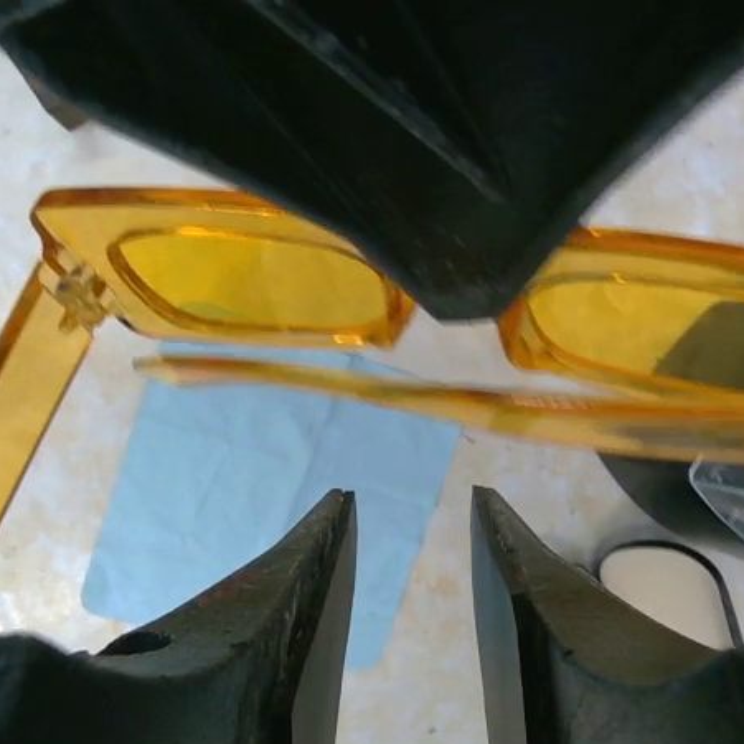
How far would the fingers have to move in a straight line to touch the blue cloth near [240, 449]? 17.5 cm
